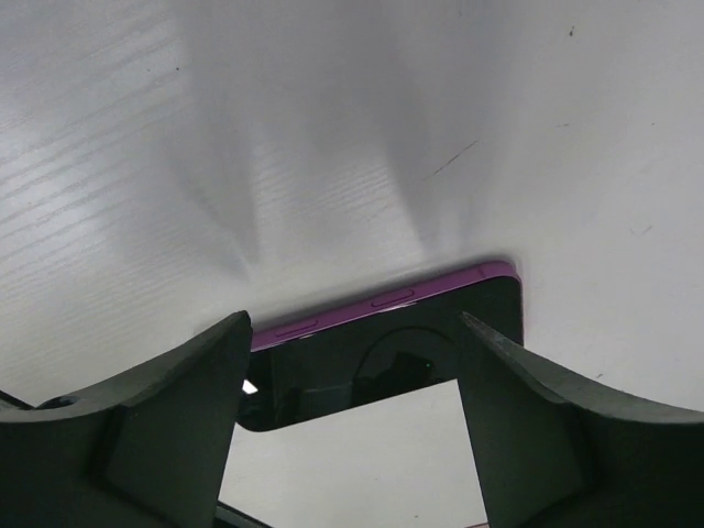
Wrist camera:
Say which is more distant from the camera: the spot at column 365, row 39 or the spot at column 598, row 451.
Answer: That would be the spot at column 365, row 39.
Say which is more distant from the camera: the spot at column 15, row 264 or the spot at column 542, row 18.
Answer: That would be the spot at column 15, row 264.
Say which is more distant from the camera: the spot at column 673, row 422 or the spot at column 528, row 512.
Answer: That would be the spot at column 528, row 512.
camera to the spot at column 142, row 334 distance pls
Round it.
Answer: Roughly 0.18 m.
